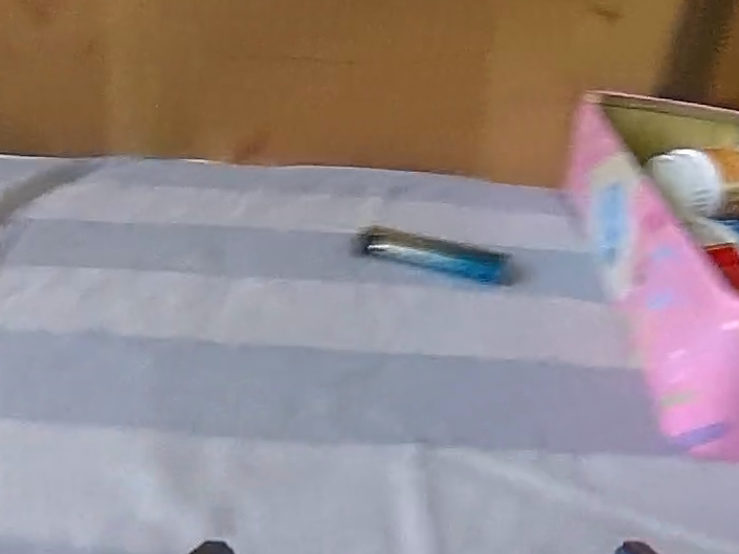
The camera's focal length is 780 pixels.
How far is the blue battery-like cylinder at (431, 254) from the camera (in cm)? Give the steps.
Actual size ≈ 8.0 cm
Endpoints: (356, 238), (513, 272)
Apparent size = √((513 − 356)² + (272 − 238)²) = 161 px
Distance = focal length × actual size / apparent size = 780 × 8.0 / 161 = 38.8 cm
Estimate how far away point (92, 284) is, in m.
0.340
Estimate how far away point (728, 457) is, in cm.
28.4
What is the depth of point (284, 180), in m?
0.467
